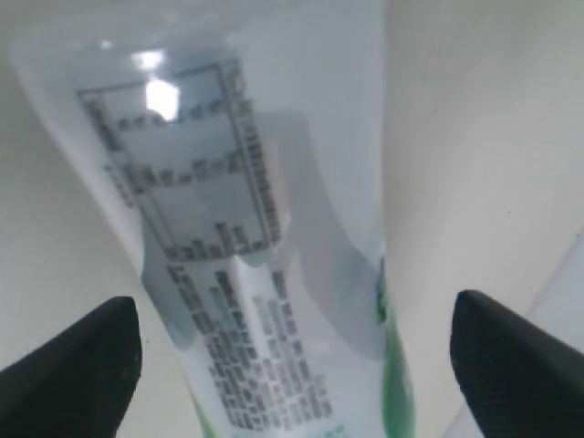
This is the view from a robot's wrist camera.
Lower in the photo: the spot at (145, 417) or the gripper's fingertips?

the spot at (145, 417)

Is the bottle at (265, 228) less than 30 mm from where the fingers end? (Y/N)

N

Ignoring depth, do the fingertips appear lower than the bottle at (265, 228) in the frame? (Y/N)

Y

